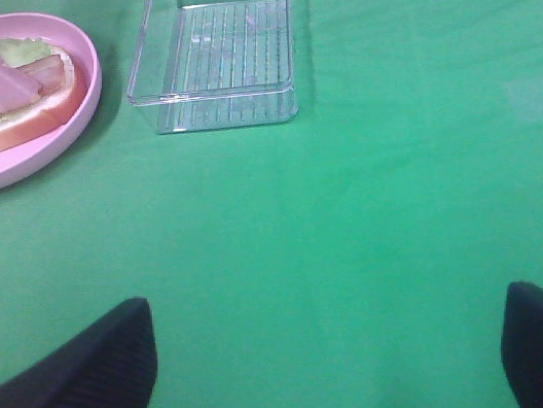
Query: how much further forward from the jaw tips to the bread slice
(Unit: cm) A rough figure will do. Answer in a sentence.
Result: That'd be 33 cm.
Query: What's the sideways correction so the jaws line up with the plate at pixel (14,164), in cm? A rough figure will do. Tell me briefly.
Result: Looks like 23 cm to the left.
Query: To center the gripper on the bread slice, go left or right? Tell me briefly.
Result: Left, as far as I can tell.
